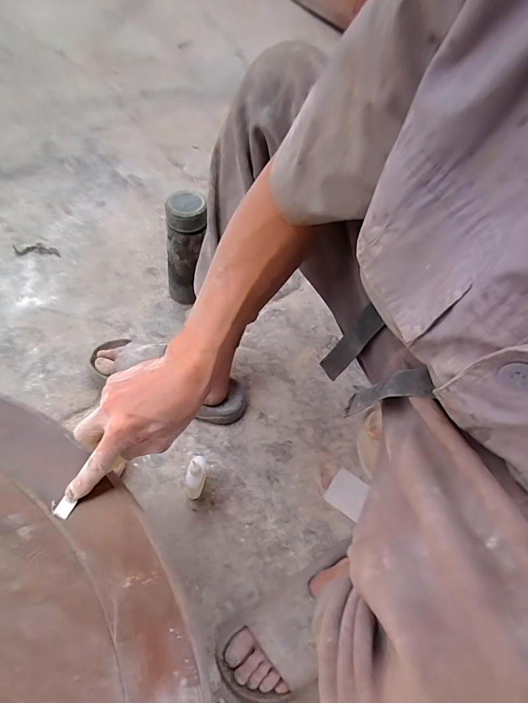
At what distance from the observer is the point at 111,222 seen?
0.93 m

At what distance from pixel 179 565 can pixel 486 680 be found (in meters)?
0.50

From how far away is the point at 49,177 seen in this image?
1.03 m

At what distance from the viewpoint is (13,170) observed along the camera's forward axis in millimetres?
1029

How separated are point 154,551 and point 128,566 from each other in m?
0.03

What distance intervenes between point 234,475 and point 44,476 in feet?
1.07

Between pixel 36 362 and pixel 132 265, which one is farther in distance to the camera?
pixel 132 265

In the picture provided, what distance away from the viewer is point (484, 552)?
7.68 inches

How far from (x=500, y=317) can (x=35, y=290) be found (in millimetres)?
839

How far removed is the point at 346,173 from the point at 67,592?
1.353 ft

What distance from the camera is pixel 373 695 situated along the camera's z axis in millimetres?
153

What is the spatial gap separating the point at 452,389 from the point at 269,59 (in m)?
0.40

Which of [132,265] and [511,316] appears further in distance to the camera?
[132,265]

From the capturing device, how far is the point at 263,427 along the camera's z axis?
68.0 centimetres

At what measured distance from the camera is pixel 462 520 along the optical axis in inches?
8.48

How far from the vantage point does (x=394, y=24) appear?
22.6 cm

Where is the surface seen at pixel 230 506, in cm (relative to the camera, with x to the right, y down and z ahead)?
(-5.6, 25.3, 59.0)

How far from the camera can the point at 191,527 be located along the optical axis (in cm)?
56.7

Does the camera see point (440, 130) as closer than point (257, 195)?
Yes

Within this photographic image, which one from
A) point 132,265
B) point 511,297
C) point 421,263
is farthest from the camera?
point 132,265

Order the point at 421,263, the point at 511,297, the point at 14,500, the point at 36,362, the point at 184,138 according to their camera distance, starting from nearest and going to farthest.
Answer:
the point at 511,297 → the point at 421,263 → the point at 14,500 → the point at 36,362 → the point at 184,138

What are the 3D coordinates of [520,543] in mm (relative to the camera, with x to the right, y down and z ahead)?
(126, 96, 190)

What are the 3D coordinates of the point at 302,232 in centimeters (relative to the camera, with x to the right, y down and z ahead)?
(3.4, -10.7, 36.5)
